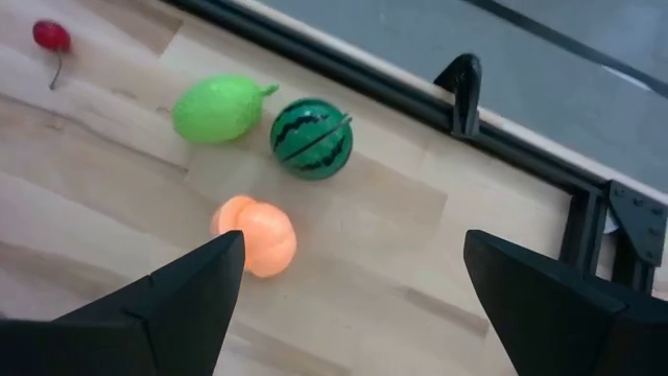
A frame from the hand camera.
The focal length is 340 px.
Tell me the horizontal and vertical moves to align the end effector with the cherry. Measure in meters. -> left: 0.230 meters; up: 0.076 meters
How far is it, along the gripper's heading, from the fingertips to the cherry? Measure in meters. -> 0.191 meters
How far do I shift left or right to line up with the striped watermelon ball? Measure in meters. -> left: 0.025 meters
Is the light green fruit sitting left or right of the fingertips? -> left
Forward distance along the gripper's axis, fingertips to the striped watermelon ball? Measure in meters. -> 0.135 meters
